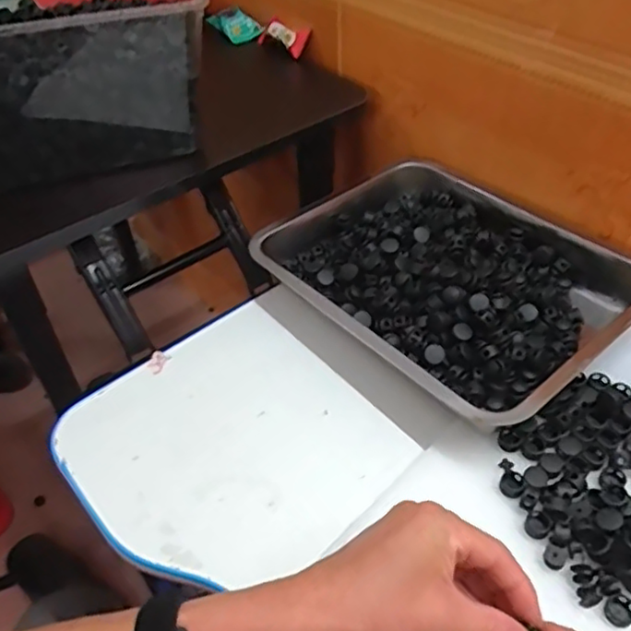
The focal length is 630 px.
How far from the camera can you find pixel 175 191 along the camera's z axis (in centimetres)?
59.9

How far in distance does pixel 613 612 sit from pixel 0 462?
3.722 ft

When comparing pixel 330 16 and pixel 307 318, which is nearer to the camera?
pixel 307 318

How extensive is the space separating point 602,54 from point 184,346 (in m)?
0.433

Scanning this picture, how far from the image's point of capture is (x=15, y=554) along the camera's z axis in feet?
3.837

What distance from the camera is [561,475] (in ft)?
1.461

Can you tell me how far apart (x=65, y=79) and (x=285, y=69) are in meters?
0.314

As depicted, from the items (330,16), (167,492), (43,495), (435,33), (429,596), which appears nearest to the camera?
(429,596)

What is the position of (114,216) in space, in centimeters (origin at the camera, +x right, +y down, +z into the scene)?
(-18.1, -9.0, 57.8)

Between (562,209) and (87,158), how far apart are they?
0.454m

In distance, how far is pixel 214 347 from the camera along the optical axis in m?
0.579

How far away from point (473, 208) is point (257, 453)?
0.332 m

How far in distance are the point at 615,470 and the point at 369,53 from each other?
0.513 metres

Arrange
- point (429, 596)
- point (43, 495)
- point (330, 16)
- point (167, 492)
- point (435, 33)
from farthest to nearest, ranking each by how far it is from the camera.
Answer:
point (43, 495) → point (330, 16) → point (435, 33) → point (167, 492) → point (429, 596)

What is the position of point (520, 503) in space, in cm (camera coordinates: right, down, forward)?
(14.2, 13.0, 43.5)

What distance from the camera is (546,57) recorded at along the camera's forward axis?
1.780ft

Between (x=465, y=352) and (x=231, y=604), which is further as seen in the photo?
(x=465, y=352)

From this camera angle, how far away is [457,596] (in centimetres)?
34.0

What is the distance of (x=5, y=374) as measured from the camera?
1478 mm

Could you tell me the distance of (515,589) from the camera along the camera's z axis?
358 millimetres

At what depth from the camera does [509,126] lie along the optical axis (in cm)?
61.4

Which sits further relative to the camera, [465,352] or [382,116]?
[382,116]

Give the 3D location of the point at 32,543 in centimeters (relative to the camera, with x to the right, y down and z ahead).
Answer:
(-52.0, 42.0, 118.4)
